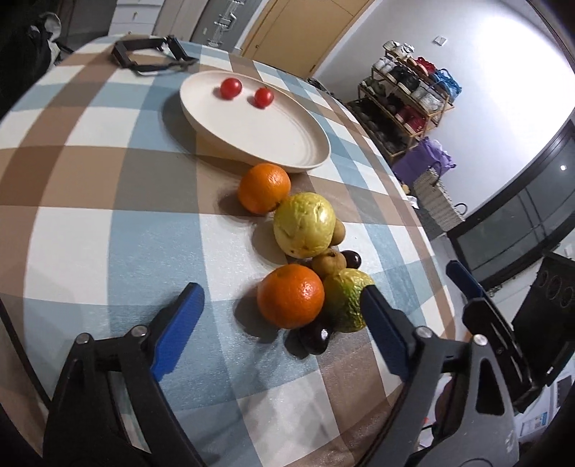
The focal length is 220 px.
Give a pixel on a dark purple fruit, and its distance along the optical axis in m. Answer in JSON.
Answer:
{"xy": [316, 338], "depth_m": 0.149}

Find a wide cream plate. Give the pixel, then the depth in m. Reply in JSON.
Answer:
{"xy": [288, 144], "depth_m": 0.305}

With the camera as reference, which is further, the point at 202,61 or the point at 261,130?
the point at 202,61

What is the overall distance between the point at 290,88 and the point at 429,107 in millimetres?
1476

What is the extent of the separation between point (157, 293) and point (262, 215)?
123 mm

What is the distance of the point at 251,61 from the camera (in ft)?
1.592

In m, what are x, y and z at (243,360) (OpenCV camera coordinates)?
(-0.027, 0.095, 0.134)

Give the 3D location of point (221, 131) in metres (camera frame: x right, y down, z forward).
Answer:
(-0.072, -0.114, 0.245)

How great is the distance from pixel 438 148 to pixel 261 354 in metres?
1.823

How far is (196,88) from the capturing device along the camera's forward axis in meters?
0.251

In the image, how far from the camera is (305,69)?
2.344 meters

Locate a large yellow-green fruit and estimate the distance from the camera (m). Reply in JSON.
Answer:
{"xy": [304, 225], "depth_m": 0.170}

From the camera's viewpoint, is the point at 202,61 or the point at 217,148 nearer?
the point at 217,148

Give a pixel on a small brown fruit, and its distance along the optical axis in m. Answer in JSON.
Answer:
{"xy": [329, 262], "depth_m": 0.191}

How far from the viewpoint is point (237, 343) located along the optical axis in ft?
0.457

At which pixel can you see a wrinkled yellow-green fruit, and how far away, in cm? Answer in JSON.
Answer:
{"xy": [347, 300], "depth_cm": 15.2}

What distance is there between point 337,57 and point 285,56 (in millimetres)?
689

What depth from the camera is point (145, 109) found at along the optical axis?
0.674 feet

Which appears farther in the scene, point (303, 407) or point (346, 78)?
point (346, 78)

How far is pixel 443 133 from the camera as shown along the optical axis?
1.429 m

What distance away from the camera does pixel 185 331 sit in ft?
0.272

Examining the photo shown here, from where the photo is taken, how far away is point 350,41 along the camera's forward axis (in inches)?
77.10
